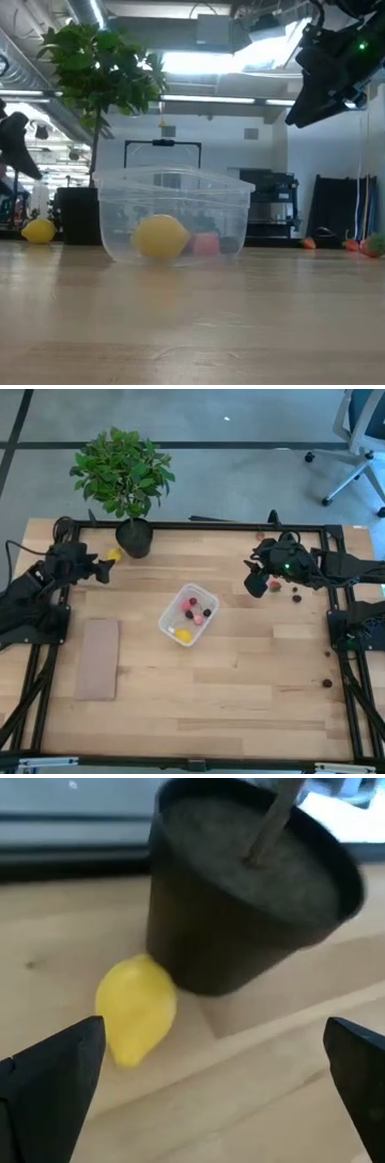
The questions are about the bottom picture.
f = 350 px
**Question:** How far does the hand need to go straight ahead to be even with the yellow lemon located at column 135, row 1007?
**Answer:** 7.5 cm

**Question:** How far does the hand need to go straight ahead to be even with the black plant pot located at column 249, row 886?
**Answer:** 9.6 cm

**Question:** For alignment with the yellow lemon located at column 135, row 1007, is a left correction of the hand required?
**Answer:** yes

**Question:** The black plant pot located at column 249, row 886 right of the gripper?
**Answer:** yes

